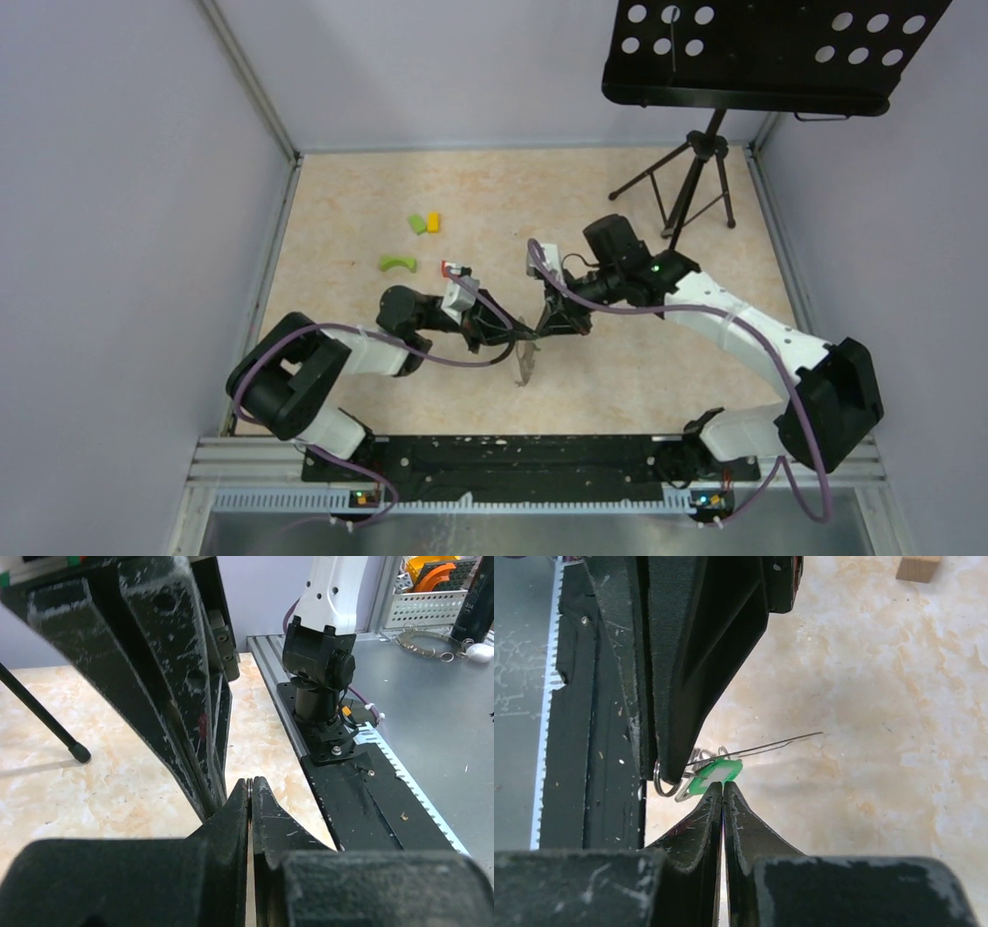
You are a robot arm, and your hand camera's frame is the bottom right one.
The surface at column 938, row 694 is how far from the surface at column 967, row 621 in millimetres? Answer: 70
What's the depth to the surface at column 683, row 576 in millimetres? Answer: 84
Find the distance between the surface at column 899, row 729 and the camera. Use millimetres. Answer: 293
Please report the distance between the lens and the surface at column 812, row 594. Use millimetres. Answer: 329
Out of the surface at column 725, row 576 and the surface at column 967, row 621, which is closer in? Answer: surface at column 725, row 576
